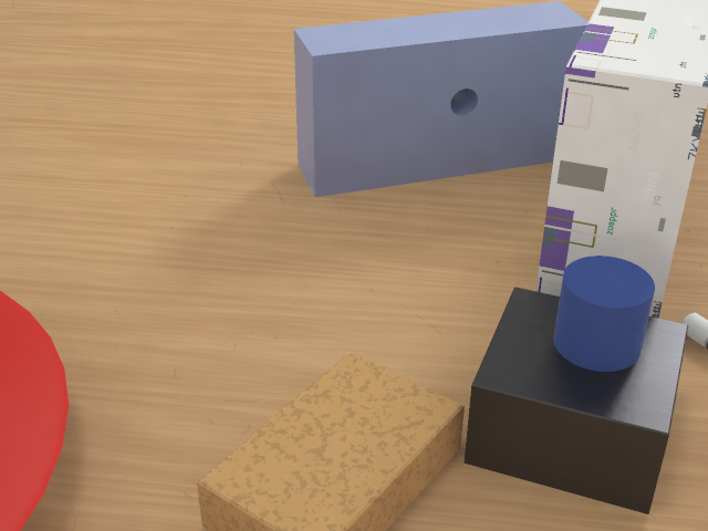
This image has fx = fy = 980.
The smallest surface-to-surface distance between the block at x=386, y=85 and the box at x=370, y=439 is 14.3 cm.
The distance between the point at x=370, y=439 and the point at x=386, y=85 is 20.0 cm.
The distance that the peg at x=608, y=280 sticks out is 2.6 cm.
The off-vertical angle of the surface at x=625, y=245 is 0°.
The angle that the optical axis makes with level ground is 35°.
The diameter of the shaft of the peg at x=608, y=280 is 2.9 cm.
